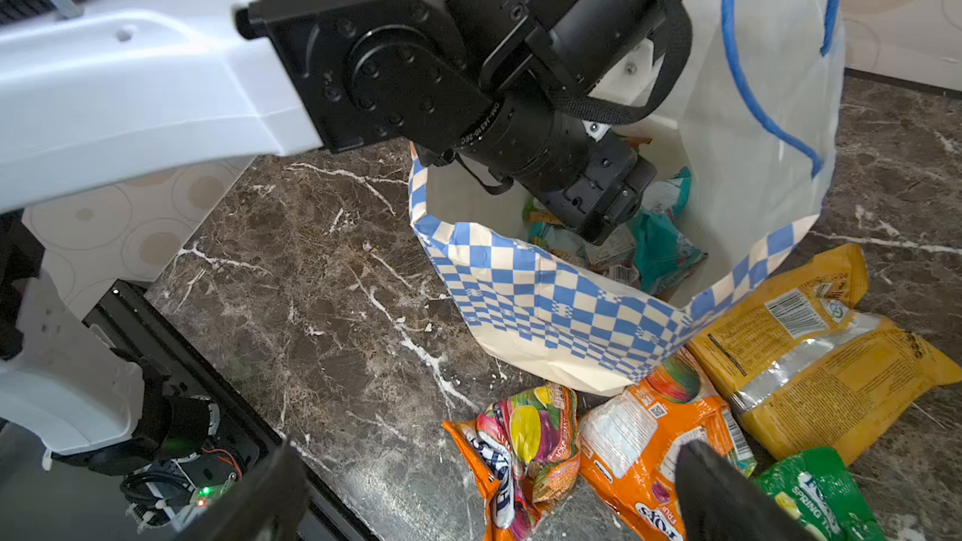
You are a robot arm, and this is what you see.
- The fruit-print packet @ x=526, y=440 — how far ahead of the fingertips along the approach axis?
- Approximately 16.9 cm.
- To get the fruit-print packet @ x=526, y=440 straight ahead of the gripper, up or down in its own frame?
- Down.
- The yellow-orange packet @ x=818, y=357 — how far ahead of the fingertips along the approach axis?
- Approximately 20.5 cm.
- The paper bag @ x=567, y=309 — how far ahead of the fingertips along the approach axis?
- Approximately 13.0 cm.
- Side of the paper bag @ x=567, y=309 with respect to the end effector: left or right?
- Right.
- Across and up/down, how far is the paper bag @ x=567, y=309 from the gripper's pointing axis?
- Right: 4.5 cm, down: 4.8 cm.
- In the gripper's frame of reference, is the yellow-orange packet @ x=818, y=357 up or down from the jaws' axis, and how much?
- Down: 14.7 cm.
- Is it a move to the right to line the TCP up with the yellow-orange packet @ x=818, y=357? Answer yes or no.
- Yes.
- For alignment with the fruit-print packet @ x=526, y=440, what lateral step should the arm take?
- Right: 2.9 cm.
